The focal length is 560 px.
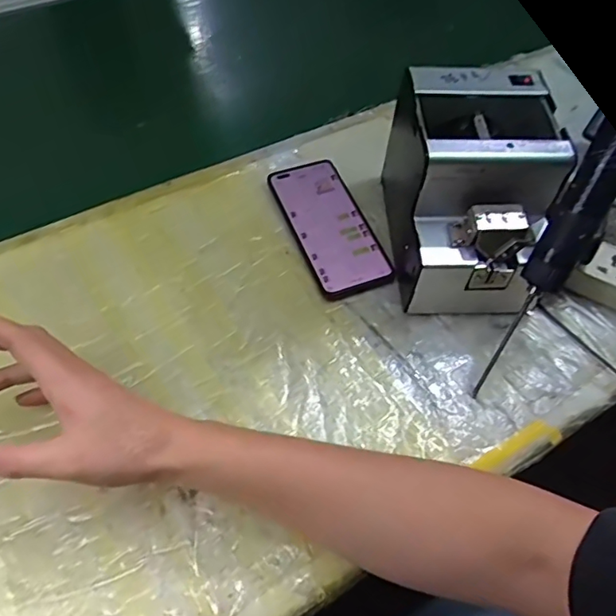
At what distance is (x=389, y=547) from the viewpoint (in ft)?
1.23

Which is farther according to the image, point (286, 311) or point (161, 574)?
point (286, 311)

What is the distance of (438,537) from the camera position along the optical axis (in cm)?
36.5

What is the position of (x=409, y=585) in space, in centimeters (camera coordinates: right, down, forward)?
(6.9, 18.7, 37.6)

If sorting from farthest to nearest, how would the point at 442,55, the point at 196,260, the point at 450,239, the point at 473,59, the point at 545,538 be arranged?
the point at 442,55 → the point at 473,59 → the point at 196,260 → the point at 450,239 → the point at 545,538

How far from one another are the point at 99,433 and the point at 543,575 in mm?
288

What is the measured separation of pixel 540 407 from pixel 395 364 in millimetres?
126

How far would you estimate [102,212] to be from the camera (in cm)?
55.7

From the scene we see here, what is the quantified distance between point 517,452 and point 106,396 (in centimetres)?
32.2

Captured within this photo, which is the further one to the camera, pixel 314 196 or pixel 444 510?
pixel 314 196

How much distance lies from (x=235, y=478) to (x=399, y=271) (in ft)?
0.83

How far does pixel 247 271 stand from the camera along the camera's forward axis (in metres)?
0.53

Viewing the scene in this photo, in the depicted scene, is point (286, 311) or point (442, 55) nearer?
point (286, 311)

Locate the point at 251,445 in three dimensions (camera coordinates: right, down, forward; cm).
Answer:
(-3.9, 9.4, 38.2)

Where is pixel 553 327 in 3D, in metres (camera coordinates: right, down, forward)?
(0.227, 0.018, 0.515)

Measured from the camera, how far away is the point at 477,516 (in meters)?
0.36

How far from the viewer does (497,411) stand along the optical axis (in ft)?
1.54

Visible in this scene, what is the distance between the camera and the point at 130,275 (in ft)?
1.71

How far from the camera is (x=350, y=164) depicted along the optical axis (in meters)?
0.64

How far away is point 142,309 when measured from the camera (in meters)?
0.50

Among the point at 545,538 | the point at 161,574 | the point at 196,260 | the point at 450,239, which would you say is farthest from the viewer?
the point at 196,260

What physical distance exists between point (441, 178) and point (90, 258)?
1.078ft

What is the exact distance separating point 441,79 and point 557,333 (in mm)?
251
